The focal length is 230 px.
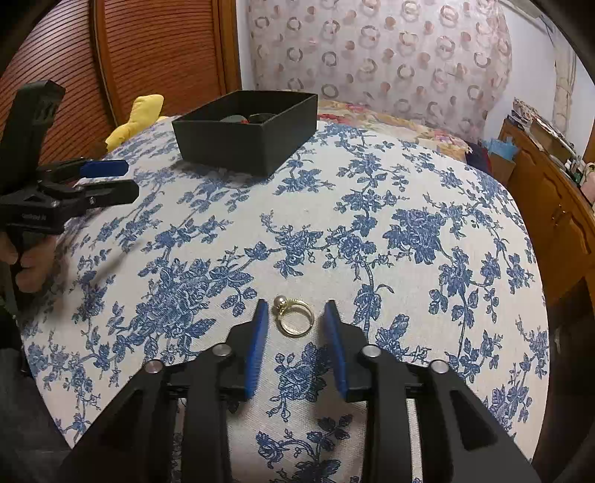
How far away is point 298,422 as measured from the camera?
0.092 meters

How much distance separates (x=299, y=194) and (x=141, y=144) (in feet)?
1.106

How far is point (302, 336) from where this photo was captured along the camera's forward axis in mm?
121

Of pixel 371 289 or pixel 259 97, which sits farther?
pixel 259 97

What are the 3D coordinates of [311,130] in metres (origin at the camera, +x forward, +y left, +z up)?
(0.259, -0.019, 0.151)

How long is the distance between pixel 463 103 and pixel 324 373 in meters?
2.166

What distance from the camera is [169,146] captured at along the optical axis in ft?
0.930

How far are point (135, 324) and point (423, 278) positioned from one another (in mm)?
200

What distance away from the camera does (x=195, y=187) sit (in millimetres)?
209

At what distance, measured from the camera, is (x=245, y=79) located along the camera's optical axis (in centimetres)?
176.7

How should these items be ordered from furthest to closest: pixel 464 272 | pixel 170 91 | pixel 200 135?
pixel 170 91
pixel 200 135
pixel 464 272

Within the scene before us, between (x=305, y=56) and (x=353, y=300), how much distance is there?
2.192 m

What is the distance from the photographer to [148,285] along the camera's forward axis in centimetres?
14.1

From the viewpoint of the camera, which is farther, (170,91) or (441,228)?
(170,91)

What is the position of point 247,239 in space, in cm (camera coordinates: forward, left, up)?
(16.5, 3.6, 0.8)

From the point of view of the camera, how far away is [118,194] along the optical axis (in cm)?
12.5

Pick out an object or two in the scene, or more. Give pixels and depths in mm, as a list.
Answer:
- pearl (294, 317): 129 mm

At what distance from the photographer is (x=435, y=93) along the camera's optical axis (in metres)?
1.282
